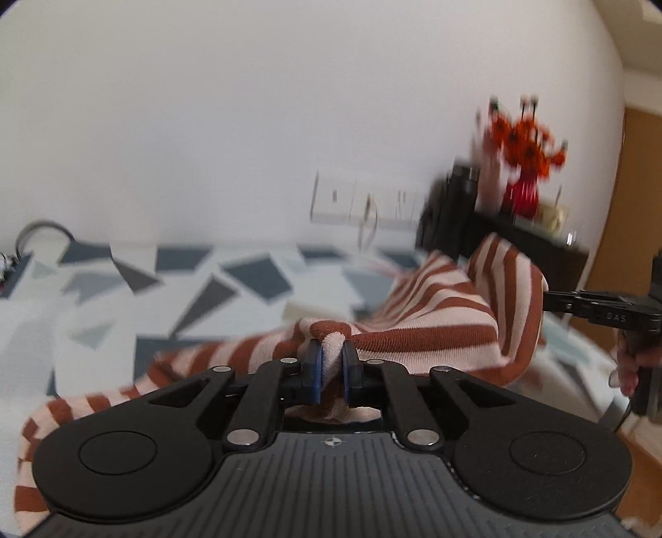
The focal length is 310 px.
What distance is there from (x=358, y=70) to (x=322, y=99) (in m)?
0.099

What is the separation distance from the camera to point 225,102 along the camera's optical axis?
434mm

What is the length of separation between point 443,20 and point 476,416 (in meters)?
0.790

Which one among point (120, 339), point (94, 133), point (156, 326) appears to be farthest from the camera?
point (94, 133)

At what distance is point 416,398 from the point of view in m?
0.073

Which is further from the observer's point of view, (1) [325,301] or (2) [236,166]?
(2) [236,166]

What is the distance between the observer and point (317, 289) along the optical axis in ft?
1.446

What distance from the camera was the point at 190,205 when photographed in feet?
1.589

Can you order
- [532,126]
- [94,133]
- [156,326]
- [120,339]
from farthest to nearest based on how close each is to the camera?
1. [532,126]
2. [94,133]
3. [156,326]
4. [120,339]

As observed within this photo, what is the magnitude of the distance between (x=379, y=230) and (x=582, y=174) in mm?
1169

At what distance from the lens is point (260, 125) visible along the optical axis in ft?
1.563

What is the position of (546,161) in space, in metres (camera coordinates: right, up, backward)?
(0.553, 0.288, -0.611)

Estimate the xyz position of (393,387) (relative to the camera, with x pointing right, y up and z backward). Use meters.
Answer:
(0.017, -0.031, -0.079)

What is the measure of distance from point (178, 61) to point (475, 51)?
68.0 cm

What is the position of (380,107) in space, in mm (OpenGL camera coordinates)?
(97, 332, -547)

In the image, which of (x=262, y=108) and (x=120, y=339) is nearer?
(x=120, y=339)

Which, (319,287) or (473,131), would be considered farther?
(473,131)

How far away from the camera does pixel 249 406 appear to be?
0.069 m

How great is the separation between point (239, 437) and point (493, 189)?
2.965 feet

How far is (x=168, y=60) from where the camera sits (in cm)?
35.9

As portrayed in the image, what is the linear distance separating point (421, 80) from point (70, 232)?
2.498ft

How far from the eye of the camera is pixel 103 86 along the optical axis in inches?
12.86

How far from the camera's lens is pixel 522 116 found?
22.50 inches
